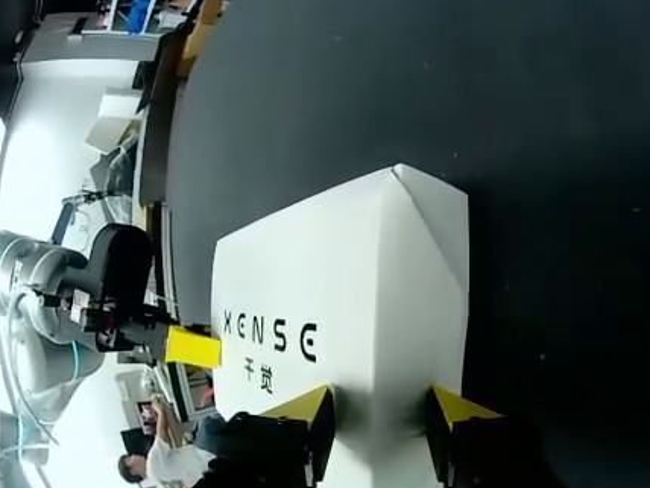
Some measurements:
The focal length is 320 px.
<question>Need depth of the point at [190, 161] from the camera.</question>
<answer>57.1 cm</answer>
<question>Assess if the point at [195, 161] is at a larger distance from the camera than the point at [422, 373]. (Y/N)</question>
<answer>Y</answer>
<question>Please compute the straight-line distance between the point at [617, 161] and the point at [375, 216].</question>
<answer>9.4 cm</answer>
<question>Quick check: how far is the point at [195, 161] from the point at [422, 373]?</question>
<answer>55.2 cm</answer>
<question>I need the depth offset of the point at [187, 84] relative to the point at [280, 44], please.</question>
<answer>44.6 cm</answer>
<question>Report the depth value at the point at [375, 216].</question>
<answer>10.0 cm</answer>
